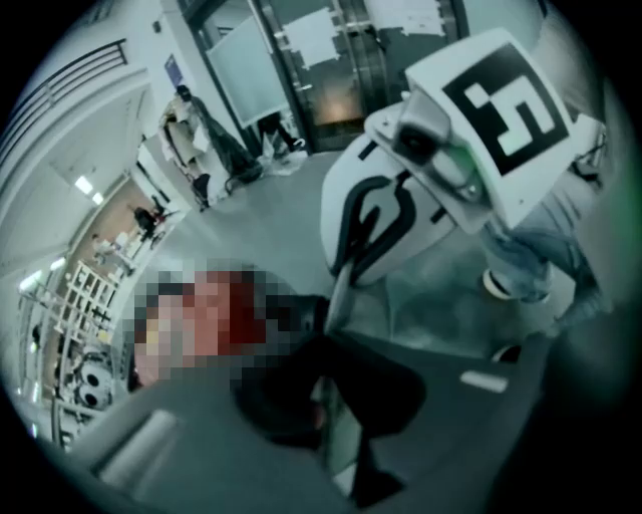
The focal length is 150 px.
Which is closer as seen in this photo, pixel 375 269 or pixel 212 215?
pixel 375 269

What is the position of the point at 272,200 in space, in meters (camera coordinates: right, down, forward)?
(-0.425, -0.478, 1.201)

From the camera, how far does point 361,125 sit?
1.287m

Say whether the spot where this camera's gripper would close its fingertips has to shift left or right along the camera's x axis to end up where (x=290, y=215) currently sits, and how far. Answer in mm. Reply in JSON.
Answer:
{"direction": "left", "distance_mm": 223}

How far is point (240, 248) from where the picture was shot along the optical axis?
930 mm

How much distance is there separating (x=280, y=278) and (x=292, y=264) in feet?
0.292

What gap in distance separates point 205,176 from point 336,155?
68.06 inches

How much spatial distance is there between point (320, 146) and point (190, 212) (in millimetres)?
2360

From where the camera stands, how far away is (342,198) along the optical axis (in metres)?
0.124

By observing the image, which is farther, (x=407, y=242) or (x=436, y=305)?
(x=436, y=305)

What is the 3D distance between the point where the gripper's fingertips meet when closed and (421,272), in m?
0.563

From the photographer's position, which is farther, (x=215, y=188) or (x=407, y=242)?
(x=215, y=188)

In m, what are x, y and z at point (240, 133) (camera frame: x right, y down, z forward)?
(-1.188, -1.787, 1.662)

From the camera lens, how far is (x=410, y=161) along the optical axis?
103 millimetres

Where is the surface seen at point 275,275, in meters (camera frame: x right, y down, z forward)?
(-0.226, 0.090, 0.703)

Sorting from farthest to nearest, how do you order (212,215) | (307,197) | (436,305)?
(212,215)
(307,197)
(436,305)

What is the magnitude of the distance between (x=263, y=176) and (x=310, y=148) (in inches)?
26.68

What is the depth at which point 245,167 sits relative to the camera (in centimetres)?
168.0

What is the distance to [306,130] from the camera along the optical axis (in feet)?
4.650

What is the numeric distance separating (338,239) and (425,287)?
1.728 ft

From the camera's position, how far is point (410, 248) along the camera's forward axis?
12.0 centimetres

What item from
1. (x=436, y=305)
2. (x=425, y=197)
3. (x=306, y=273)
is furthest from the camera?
(x=306, y=273)

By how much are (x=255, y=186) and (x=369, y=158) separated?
1.829 meters

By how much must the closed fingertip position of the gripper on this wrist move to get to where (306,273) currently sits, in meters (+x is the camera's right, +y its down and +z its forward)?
(-0.080, 0.022, 0.557)

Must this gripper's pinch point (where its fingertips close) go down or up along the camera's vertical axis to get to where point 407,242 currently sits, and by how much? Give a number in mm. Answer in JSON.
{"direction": "up", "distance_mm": 66}

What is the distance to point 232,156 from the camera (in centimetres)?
150.6

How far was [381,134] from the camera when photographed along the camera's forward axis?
4.00 inches
